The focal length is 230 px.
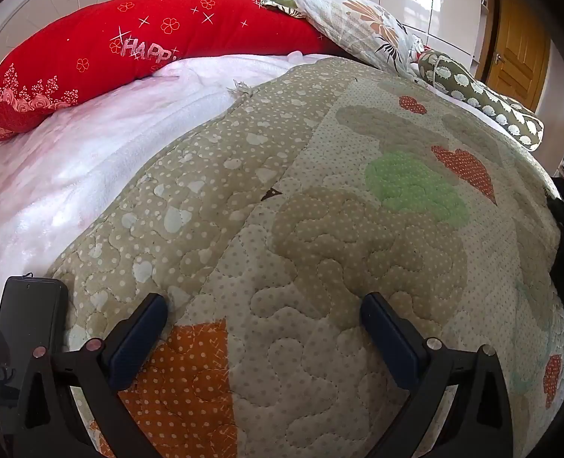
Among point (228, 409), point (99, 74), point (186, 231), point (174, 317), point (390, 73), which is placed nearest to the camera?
point (228, 409)

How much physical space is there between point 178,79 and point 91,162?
0.882 ft

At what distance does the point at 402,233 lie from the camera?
0.426 ft

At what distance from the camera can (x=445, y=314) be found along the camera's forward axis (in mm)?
98

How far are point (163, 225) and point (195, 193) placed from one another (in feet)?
0.098

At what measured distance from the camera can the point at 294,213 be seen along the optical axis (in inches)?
5.27

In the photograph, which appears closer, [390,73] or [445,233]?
[445,233]

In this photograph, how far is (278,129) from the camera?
0.193 meters

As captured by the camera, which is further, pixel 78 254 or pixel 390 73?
pixel 390 73

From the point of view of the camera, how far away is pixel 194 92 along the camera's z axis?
25.7 centimetres

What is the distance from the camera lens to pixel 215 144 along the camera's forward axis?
17.3 cm

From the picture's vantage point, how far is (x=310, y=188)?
148 millimetres

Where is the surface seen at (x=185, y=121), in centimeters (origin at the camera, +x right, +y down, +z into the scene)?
(-9.5, -10.8, 19.8)

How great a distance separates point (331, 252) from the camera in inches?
4.71

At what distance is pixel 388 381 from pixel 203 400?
0.081 m

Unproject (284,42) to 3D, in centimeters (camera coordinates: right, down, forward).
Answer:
(1.6, -42.8, 40.6)

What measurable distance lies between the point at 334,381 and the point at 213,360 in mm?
52

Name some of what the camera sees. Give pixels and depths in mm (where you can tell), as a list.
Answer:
- pink blanket (70, 170): 162 mm
- quilt (313, 226): 129 mm
- black phone (29, 320)
- red pillow (126, 46)
